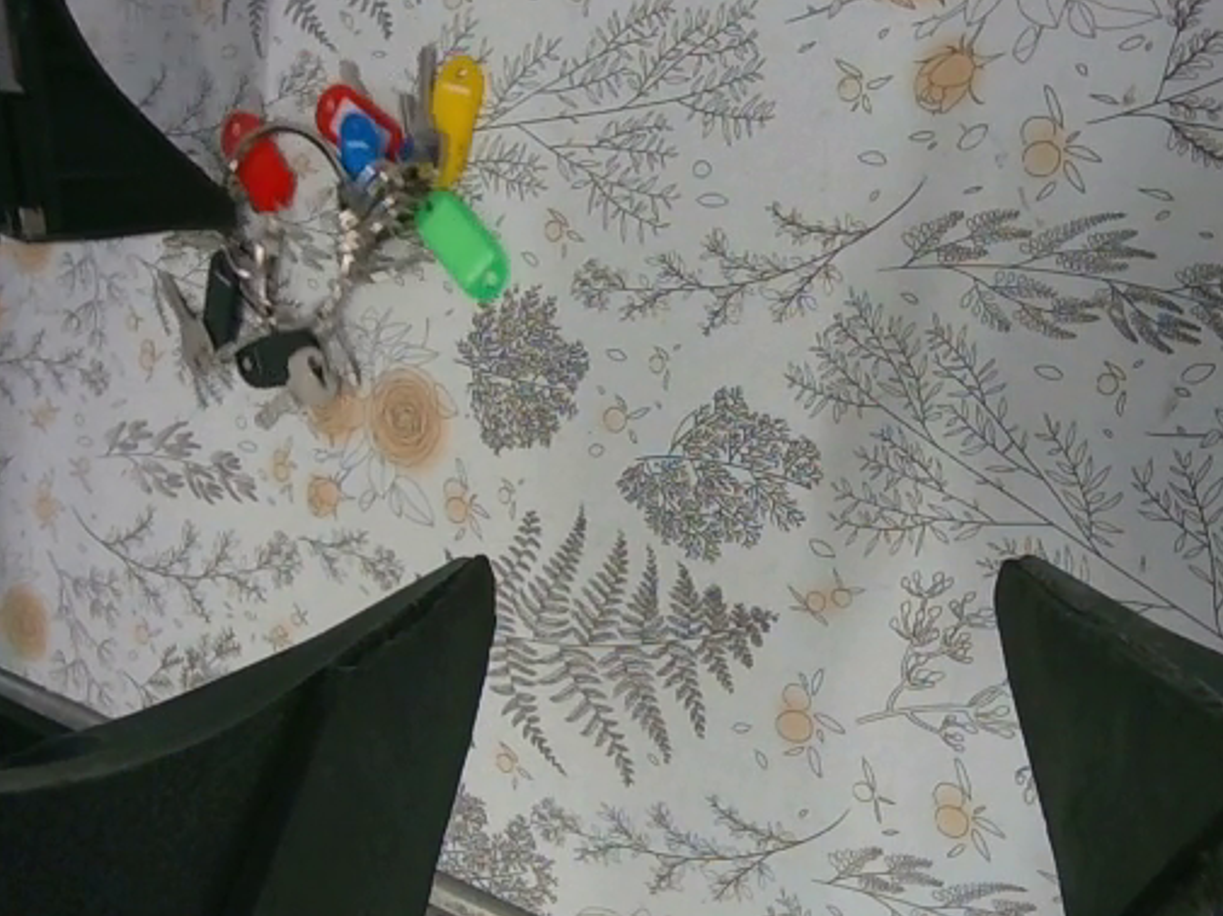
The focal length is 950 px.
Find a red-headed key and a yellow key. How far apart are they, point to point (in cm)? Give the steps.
Red-headed key: pixel (267, 178), depth ≈ 39.5 cm
Yellow key: pixel (461, 81), depth ≈ 34.7 cm
Difference across the image ≈ 9.9 cm
Depth difference = 39.5 - 34.7 = 4.8 cm
Distance = √(difference across the image² + depth difference²) = √(9.9² + 4.8²) = 11.0 cm
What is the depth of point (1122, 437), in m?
0.268
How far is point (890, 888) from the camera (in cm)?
30.6
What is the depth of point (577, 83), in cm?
33.3
